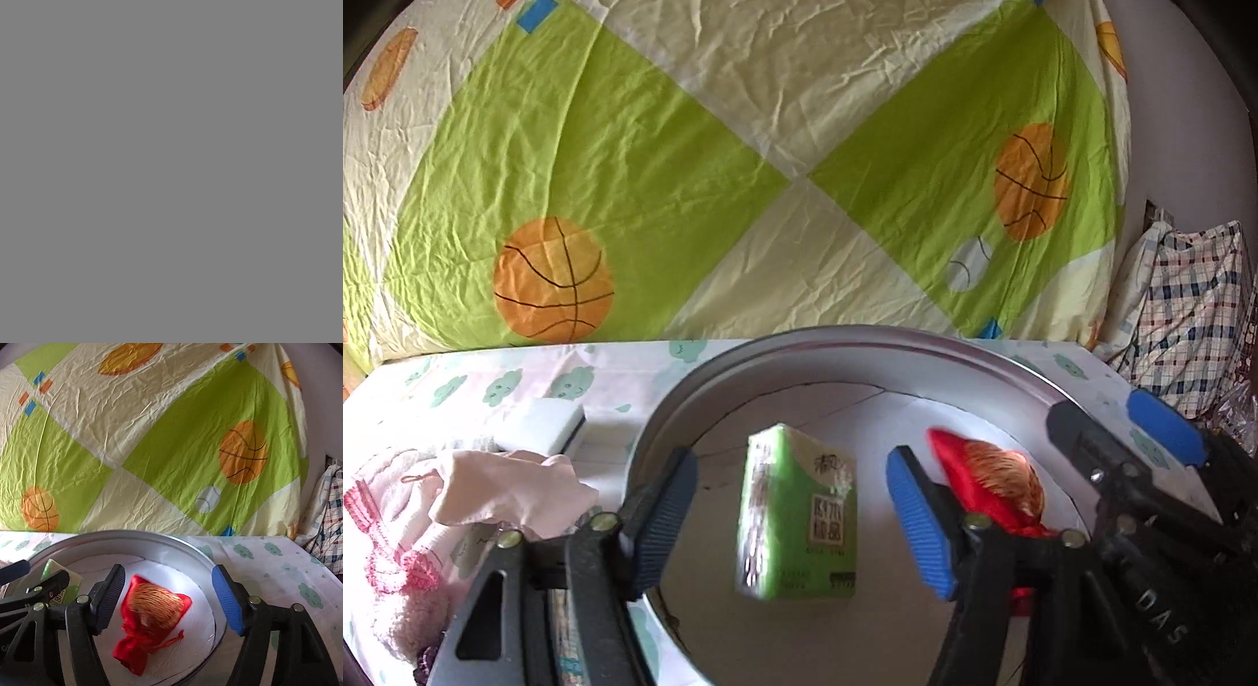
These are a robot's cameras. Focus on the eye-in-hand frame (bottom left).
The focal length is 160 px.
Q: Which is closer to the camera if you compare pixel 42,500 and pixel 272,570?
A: pixel 272,570
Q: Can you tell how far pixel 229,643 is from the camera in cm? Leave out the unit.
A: 13.6
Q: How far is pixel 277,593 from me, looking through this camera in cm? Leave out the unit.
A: 20.5
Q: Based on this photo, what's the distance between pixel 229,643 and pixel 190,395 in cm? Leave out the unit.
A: 43.9
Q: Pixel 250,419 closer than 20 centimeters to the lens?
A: nope
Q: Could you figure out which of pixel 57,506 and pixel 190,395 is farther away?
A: pixel 57,506
